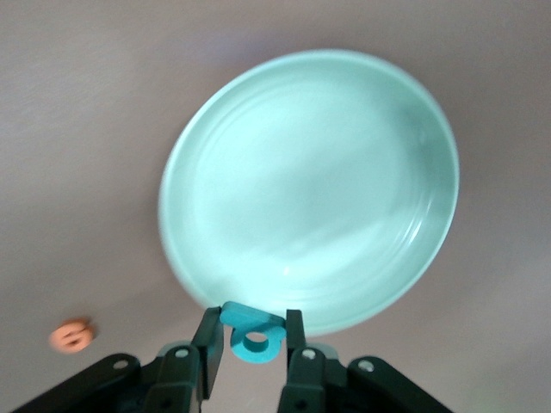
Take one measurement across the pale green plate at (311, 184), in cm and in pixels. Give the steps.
Real size ~ 19.6 cm
Edge pixels: (173, 149), (449, 225)
Size in pixels = sqrt((449 - 173)**2 + (225 - 149)**2) = 286 px
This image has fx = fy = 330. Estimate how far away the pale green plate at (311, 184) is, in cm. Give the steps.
Distance from the camera = focal length * real size / size in pixels = 330 * 19.6 / 286 = 22.6 cm
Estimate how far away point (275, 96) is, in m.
0.204
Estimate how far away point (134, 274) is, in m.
0.246
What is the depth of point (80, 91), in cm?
19.5
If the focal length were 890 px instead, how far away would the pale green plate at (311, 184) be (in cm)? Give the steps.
Distance from the camera = focal length * real size / size in pixels = 890 * 19.6 / 286 = 61.0 cm
